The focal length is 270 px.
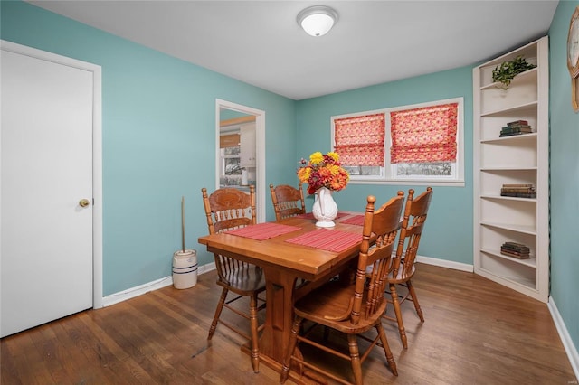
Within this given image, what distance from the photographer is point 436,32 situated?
97.4 inches

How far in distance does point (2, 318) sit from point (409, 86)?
4579mm

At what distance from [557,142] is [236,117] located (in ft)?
14.5

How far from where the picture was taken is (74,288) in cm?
226

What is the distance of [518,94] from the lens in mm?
2883

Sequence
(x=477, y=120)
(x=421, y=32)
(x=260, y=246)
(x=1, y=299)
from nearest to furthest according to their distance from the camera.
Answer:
(x=260, y=246) < (x=1, y=299) < (x=421, y=32) < (x=477, y=120)

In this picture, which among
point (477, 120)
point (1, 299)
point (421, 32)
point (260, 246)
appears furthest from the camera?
point (477, 120)

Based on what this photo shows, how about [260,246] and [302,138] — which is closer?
[260,246]

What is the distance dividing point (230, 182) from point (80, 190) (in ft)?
10.4

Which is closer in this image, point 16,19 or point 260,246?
point 260,246

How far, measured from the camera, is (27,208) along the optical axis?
2.02m

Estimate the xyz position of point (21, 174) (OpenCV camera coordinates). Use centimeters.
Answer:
(-194, -13, 198)

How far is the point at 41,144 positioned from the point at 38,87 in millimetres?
425

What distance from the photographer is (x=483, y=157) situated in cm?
310

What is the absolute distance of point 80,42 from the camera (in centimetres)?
227

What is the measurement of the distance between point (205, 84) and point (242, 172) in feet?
6.07

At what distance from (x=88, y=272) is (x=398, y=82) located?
4.08 m

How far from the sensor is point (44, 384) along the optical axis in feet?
4.95

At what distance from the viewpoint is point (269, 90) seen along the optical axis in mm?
4172

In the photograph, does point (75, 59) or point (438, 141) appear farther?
point (438, 141)

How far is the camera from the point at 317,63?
10.4 feet

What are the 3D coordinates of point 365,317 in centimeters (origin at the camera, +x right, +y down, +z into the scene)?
(37, 60, 132)

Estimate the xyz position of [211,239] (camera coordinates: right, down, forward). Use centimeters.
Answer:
(-47, 29, 165)
